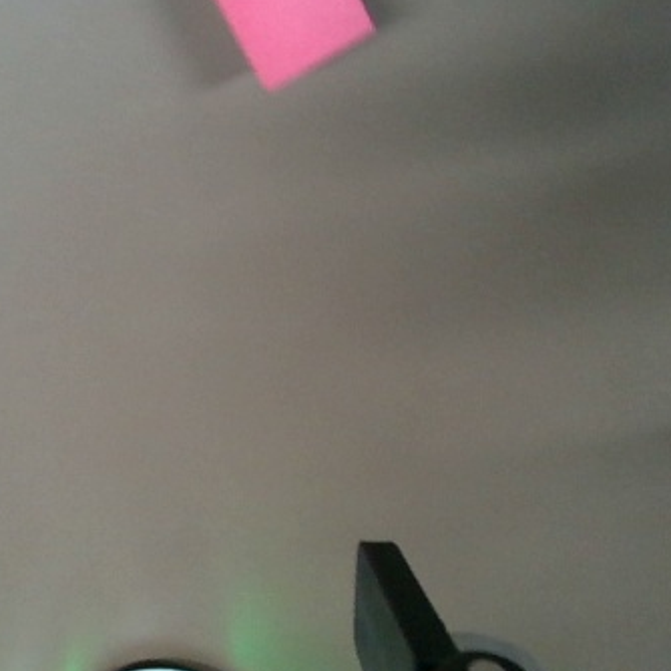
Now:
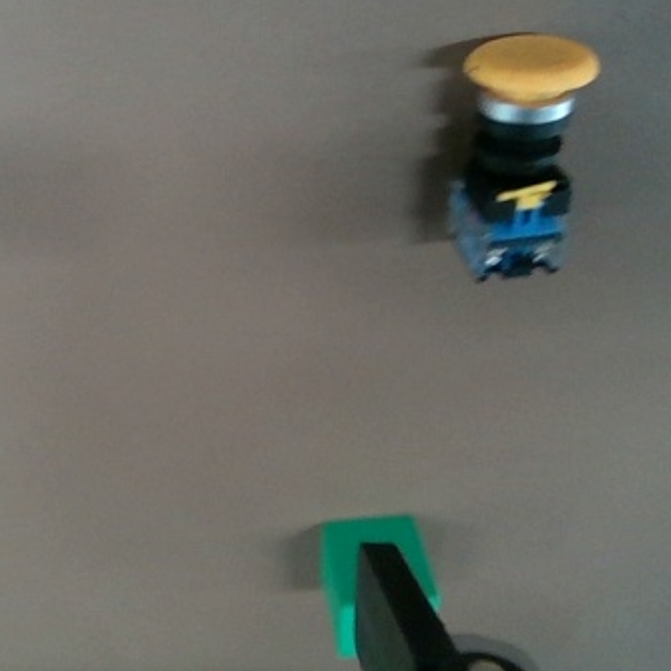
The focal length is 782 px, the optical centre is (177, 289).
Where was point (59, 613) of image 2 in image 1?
[497, 525]
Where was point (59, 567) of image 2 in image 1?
[503, 477]
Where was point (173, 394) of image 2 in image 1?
[603, 309]
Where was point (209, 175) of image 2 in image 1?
[638, 142]
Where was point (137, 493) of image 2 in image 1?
[570, 400]
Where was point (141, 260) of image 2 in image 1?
[589, 207]
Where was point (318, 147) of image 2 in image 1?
out of view
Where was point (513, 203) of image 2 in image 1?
out of view
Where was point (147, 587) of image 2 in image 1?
[570, 491]
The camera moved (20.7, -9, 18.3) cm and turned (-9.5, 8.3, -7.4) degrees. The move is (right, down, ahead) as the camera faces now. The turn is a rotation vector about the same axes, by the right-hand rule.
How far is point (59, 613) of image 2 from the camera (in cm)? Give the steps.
Match in image 1: (497, 525)
Lens distortion: small
With the camera's turn undone = (497, 525) rotated by (9.5, -8.3, 7.4) degrees = (340, 411)
Parallax in x = 340 - 59 = 281 px
Pixels from centre = 340 - 177 = 163 px
Depth = (focal length * move right - pixels from centre * move ahead) / parallax = (782 * 20.7 - 163 * 18.3) / 281 = (16187.4 - 2982.9) / 281 = 13204.5 / 281 = 47.0 cm
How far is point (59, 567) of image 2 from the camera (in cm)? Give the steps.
Match in image 1: (503, 477)
Lens distortion: small
With the camera's turn undone = (503, 477) rotated by (9.5, -8.3, 7.4) degrees = (353, 369)
Parallax in x = 353 - 59 = 294 px
Pixels from centre = 353 - 177 = 176 px
Depth = (focal length * move right - pixels from centre * move ahead) / parallax = (782 * 20.7 - 176 * 18.3) / 294 = (16187.4 - 3220.8) / 294 = 12966.6 / 294 = 44.1 cm
